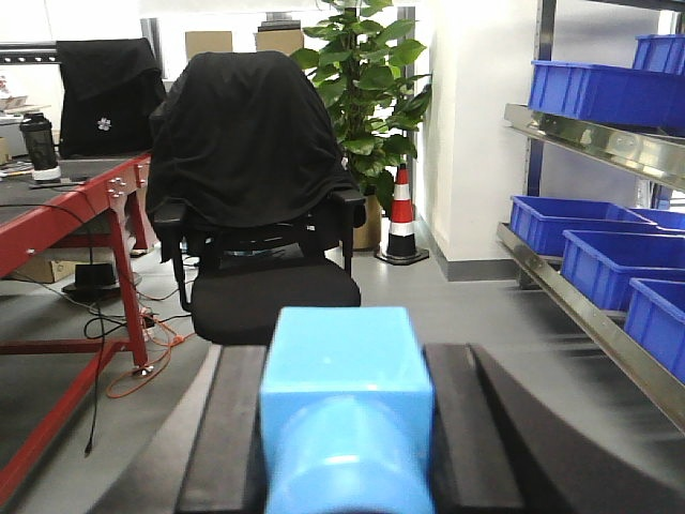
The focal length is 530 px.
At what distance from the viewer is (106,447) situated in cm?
158.6

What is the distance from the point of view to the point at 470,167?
2.31m

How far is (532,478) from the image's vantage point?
2.86 inches

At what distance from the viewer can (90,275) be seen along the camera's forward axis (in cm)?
249.4

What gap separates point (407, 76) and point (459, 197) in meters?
0.88

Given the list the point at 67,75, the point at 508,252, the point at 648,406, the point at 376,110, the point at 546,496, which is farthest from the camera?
the point at 376,110

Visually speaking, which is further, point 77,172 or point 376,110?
point 376,110

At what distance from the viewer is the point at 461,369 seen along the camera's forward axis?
0.10m

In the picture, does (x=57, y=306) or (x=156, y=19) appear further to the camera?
(x=156, y=19)

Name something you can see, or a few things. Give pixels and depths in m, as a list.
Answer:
- potted plant (364, 96): 2.640 m
- light blue block (348, 396): 0.085 m

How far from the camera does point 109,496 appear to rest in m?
0.07

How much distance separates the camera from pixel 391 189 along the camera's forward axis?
106.95 inches

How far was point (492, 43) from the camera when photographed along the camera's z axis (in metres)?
2.16

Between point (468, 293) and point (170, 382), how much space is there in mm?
1300

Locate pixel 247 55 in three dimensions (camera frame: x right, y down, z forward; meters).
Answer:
(-0.312, -0.624, 1.796)

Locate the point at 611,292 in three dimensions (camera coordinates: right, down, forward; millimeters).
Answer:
(782, 150, 1553)

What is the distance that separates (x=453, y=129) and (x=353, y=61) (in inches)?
26.29

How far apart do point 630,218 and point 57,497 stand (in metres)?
2.09
